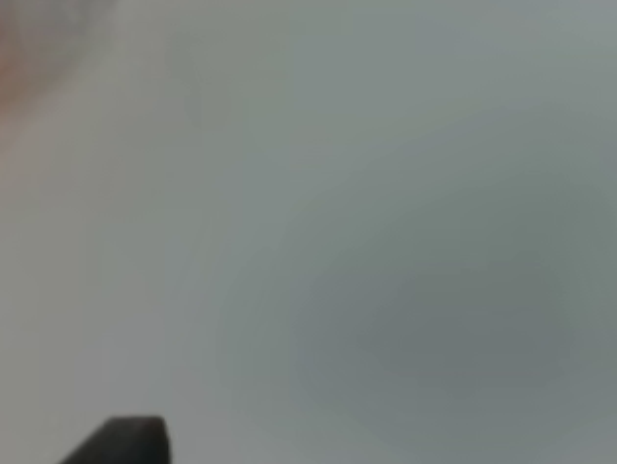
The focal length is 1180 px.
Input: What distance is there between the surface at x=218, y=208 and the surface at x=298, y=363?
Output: 3.5 inches
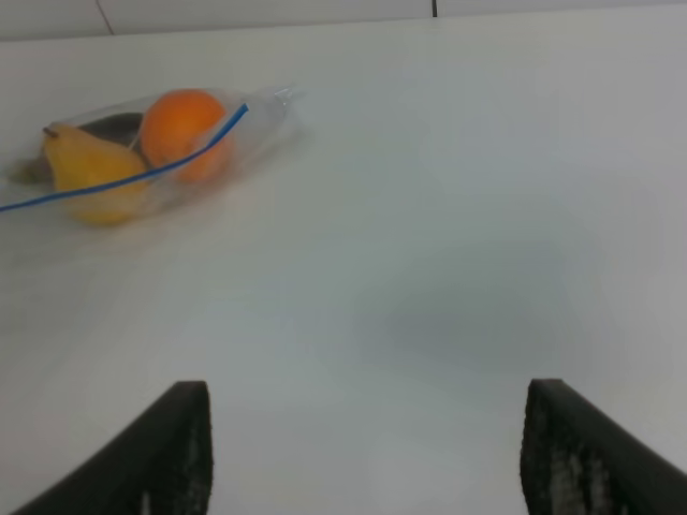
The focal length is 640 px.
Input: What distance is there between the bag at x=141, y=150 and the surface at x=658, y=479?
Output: 20.4 inches
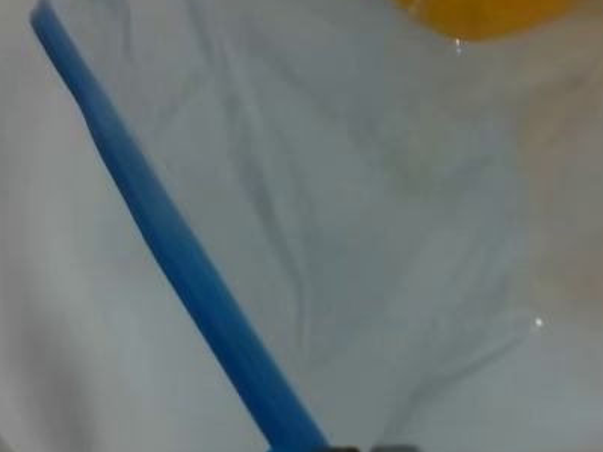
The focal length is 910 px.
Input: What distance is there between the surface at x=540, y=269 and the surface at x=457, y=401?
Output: 2.1 inches
